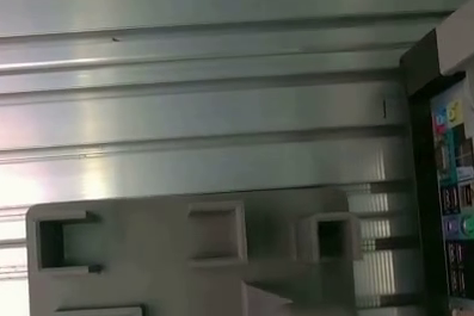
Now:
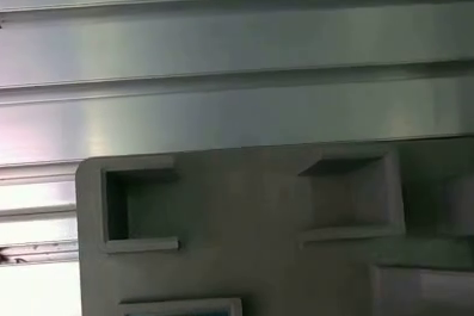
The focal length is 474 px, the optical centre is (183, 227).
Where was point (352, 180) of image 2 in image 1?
[227, 221]
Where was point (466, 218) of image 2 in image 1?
[303, 251]
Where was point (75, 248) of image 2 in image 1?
[26, 270]
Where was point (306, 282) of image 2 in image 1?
[194, 295]
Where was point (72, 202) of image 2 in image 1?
[23, 236]
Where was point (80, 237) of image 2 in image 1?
[28, 263]
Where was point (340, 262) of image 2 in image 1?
[219, 281]
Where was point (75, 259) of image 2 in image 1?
[26, 278]
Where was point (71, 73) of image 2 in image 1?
[23, 141]
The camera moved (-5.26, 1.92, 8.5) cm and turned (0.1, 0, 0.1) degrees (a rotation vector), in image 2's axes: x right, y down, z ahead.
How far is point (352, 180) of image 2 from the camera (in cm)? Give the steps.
Same point in image 1: (227, 221)
Lens distortion: small
With the camera's turn undone = (227, 221) rotated by (-0.1, 0, -0.1) degrees = (227, 222)
Shift in x = 227 - 352 = -125 px
Pixels from centre = 227 - 183 = 44 px
Depth = (focal length * move right - pixels from centre * move ahead) / shift = (474 * (-5.26) - 44 * 8.5) / (-125) = (-2493.24 - 374) / (-125) = -2867.24 / (-125) = 22.9 cm
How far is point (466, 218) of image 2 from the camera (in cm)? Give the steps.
Same point in image 1: (303, 251)
Lens distortion: small
With the camera's turn undone = (303, 251) rotated by (-0.1, 0, -0.1) degrees = (303, 252)
Shift in x = 303 - 466 = -163 px
Pixels from centre = 303 - 183 = 120 px
Depth = (focal length * move right - pixels from centre * move ahead) / shift = (474 * (-5.26) - 120 * 8.5) / (-163) = (-2493.24 - 1020) / (-163) = -3513.24 / (-163) = 21.6 cm
